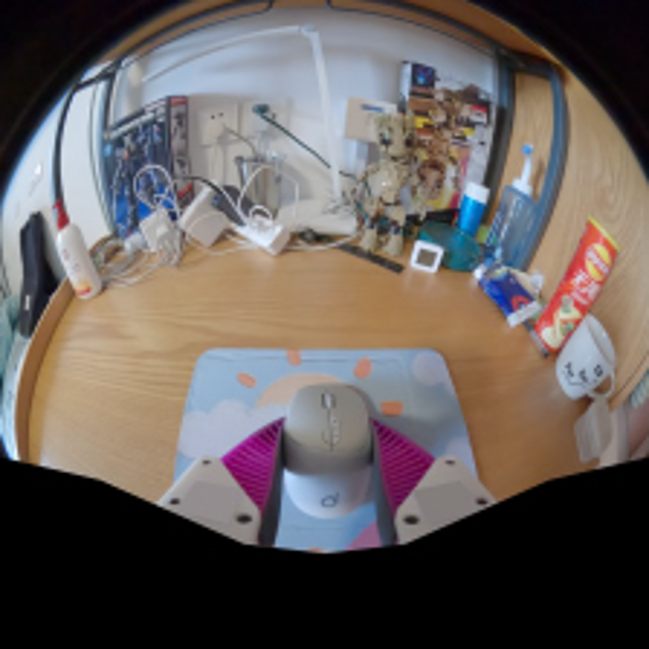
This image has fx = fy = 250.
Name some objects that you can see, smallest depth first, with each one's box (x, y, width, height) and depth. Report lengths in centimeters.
blue mouse pad: [174, 348, 301, 202]; 21.6 cm
blue snack package: [478, 269, 64, 58]; 29.5 cm
clear blue bottle: [484, 145, 52, 124]; 33.2 cm
white power strip: [229, 217, 61, 38]; 34.8 cm
small white square clock: [409, 240, 34, 32]; 35.2 cm
blue cylindrical container: [458, 183, 32, 55]; 35.8 cm
robot model figure: [353, 113, 64, 142]; 36.8 cm
white desk lamp: [142, 23, 214, 212]; 43.1 cm

